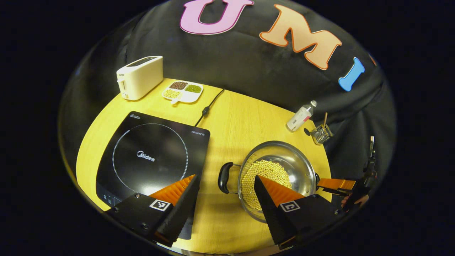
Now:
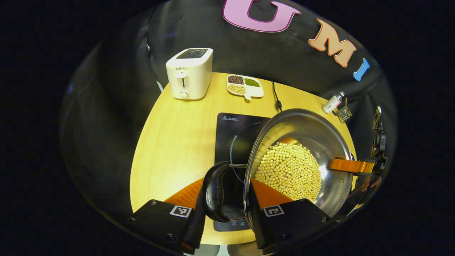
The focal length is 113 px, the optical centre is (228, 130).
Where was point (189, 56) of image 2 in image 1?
[137, 64]
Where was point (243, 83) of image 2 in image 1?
[182, 88]
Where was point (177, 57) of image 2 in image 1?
[129, 65]
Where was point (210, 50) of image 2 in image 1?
[158, 58]
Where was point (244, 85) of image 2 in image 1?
[181, 90]
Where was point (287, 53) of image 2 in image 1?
[237, 55]
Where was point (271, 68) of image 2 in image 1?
[220, 73]
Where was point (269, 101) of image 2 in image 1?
[200, 107]
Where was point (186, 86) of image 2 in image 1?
[125, 89]
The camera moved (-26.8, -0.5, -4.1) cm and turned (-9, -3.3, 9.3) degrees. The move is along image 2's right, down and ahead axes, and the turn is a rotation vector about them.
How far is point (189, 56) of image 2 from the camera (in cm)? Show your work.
Match in image 1: (137, 64)
Lens distortion: too large to triangulate
Depth ≈ 28.5 cm
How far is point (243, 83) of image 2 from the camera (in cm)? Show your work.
Match in image 1: (182, 88)
Lens distortion: too large to triangulate
Depth ≈ 45.1 cm
